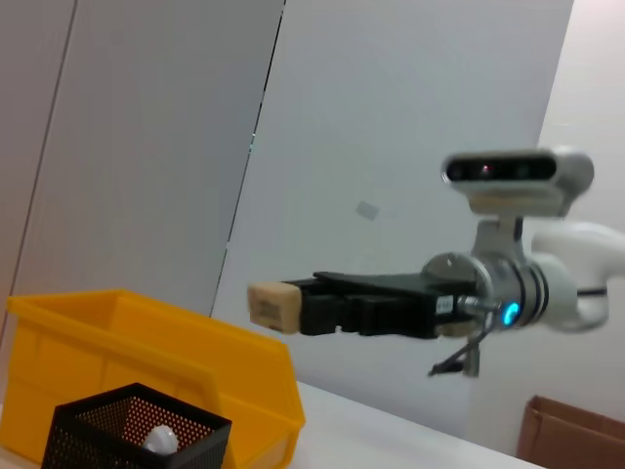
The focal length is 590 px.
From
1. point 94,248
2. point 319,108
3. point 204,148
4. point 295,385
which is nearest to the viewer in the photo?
point 295,385

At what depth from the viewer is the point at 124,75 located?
0.597 m

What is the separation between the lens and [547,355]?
8.599 feet

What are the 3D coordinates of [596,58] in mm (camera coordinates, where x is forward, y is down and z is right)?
(2403, -717, 1160)

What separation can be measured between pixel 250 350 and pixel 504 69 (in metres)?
0.545

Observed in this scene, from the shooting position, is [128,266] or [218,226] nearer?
[128,266]

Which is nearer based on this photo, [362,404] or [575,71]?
[362,404]

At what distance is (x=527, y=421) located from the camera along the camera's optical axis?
244.6 centimetres

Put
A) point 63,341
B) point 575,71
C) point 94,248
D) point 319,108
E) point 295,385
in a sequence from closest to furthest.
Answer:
point 63,341, point 295,385, point 94,248, point 319,108, point 575,71

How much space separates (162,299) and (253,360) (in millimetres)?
276

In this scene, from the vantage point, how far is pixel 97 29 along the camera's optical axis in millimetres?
546

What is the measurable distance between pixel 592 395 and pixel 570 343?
0.235m

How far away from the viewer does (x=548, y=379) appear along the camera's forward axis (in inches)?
103.05

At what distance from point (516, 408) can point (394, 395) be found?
6.658 feet

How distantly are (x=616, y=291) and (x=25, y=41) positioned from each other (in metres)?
2.623

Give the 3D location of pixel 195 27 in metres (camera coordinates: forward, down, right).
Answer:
(0.696, -0.243, -0.128)

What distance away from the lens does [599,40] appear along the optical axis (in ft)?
7.879

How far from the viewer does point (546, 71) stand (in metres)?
0.814

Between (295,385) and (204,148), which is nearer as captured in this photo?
(295,385)

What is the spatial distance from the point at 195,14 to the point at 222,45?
3.02 inches

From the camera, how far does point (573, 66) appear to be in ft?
7.957

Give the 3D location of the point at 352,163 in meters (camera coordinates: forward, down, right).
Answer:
(0.877, -0.109, 0.068)

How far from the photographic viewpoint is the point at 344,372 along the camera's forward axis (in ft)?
2.859
